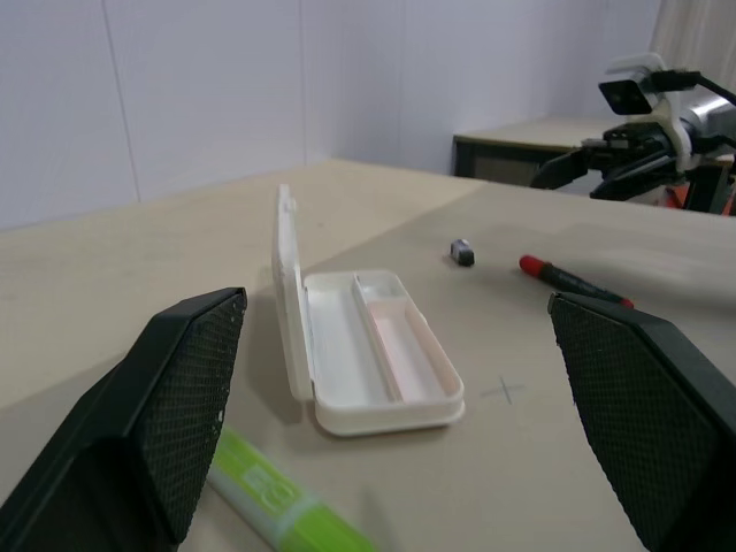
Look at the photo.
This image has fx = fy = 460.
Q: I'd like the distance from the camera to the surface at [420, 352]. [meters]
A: 0.322 m
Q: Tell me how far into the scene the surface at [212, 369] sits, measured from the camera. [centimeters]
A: 8.2 cm
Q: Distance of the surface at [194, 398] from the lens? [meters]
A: 0.074 m
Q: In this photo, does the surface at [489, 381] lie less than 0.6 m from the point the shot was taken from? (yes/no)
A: Yes
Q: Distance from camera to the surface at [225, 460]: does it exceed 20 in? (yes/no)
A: No
